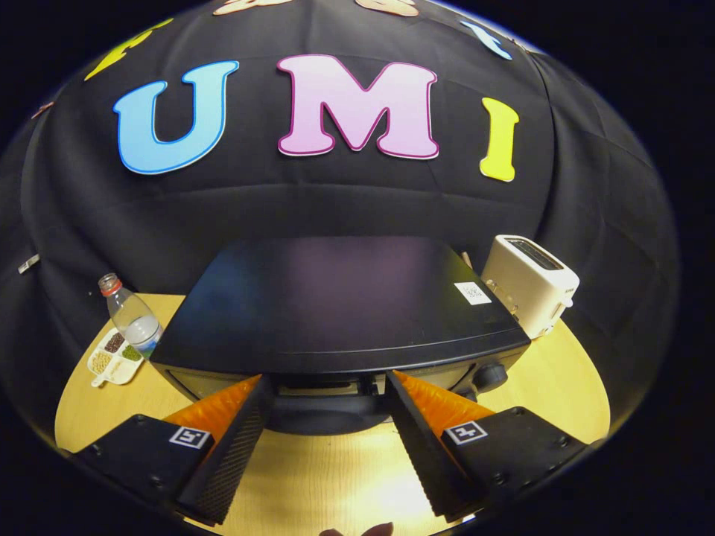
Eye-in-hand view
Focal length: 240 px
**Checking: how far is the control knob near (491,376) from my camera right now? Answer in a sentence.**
The picture puts the control knob near (491,376) at a depth of 169 mm.

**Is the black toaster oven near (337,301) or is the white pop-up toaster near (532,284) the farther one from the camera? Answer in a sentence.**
Of the black toaster oven near (337,301) and the white pop-up toaster near (532,284), the one with the larger depth is the white pop-up toaster.

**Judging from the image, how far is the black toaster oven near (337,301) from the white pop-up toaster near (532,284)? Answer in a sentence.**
Measured point to point, the black toaster oven near (337,301) and the white pop-up toaster near (532,284) are 390 mm apart.

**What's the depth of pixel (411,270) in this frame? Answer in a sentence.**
The camera sees pixel (411,270) at a depth of 258 mm.

